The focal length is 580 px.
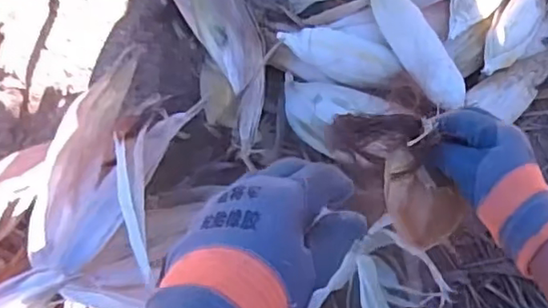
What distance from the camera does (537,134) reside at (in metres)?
0.73

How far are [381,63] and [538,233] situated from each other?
1.164 ft

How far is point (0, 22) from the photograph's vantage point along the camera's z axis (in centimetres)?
90.1

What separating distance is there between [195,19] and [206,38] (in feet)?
0.10

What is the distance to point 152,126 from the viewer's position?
2.165 ft

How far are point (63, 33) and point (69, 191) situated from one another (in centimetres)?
27.9

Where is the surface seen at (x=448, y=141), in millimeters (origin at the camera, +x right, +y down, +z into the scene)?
(139, -9, 449)

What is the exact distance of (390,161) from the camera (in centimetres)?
44.8

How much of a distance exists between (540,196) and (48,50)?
697mm

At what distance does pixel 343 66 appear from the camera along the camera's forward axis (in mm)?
703

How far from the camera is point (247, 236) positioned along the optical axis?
1.031 ft

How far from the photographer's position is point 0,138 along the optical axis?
857 mm

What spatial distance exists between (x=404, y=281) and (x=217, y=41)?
367mm

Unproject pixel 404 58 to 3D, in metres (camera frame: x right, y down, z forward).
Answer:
(0.161, -0.116, 0.692)

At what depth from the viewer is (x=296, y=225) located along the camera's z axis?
0.32 meters

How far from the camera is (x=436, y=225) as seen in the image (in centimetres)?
54.0

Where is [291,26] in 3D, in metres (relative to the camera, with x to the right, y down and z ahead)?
(0.026, -0.171, 0.778)
